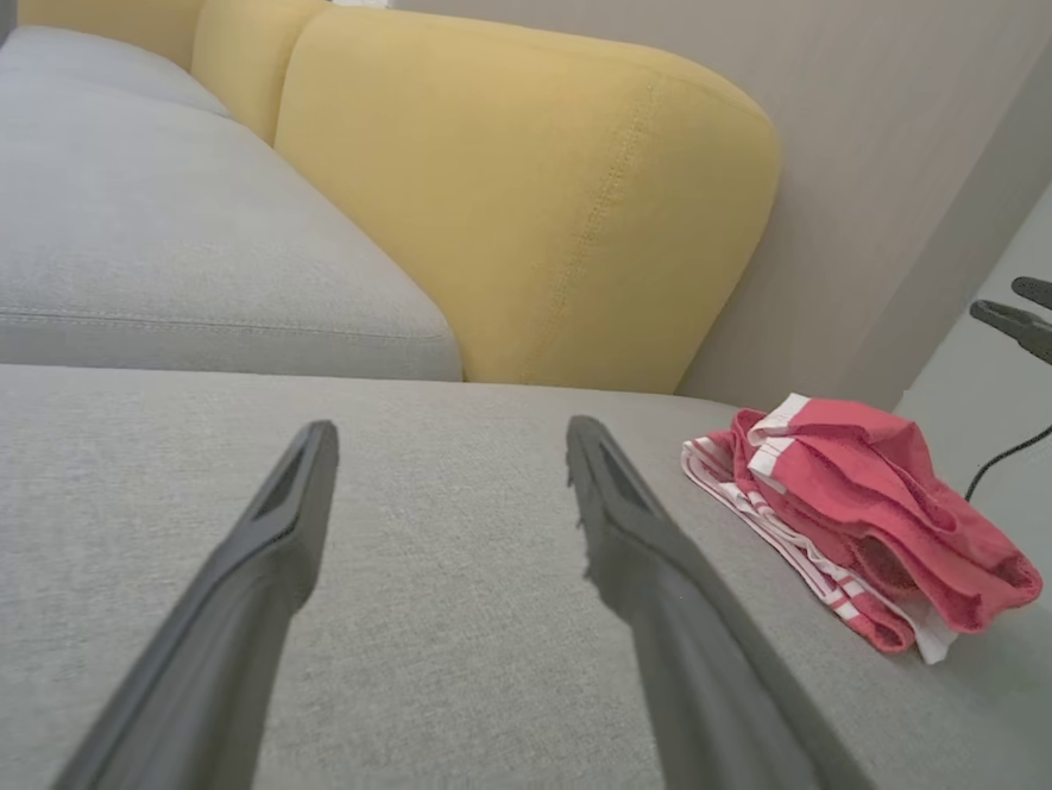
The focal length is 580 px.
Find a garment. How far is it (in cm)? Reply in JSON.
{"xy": [874, 505], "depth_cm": 31.4}
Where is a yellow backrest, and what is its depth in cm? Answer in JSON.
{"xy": [518, 195], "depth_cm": 65.4}
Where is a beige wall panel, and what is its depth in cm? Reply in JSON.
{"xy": [874, 112], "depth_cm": 63.6}
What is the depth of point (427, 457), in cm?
32.8
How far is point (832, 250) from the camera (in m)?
0.676
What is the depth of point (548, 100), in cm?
63.1
